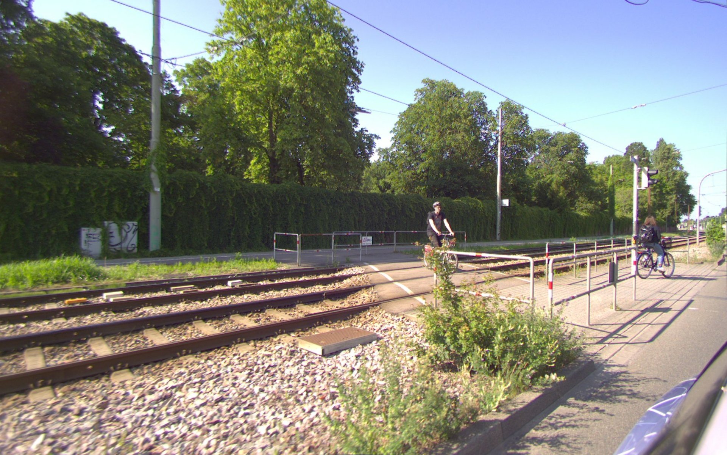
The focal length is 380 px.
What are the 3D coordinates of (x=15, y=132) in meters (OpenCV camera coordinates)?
(-11.55, -2.93, 12.66)

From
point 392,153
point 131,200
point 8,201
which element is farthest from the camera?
point 392,153

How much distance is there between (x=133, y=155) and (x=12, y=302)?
1654 centimetres

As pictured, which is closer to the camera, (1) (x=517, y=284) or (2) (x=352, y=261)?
(1) (x=517, y=284)

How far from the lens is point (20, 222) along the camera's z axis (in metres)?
11.3

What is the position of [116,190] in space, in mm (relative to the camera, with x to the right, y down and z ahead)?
(-8322, -1093, 12905)

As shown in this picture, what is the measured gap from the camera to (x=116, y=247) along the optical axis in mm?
12763

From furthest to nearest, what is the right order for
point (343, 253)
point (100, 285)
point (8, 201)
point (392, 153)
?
point (392, 153), point (343, 253), point (8, 201), point (100, 285)

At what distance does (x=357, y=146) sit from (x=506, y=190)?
661 inches

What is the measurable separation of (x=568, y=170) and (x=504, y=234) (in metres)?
22.8

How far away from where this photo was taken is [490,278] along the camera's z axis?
9.68 m

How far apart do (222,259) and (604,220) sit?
56770 mm

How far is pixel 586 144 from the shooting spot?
5075cm

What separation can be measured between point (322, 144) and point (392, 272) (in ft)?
38.3

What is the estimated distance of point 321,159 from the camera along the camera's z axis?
21267mm

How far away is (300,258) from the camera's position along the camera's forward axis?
14.2 meters

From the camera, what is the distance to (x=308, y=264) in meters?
12.5

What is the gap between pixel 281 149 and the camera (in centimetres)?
2190

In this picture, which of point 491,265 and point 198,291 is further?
point 491,265

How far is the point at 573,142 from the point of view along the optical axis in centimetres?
4988

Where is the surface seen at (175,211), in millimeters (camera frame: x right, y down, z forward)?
(-6956, -416, 14250)

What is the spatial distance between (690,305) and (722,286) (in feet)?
12.3

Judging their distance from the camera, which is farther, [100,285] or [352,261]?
[352,261]
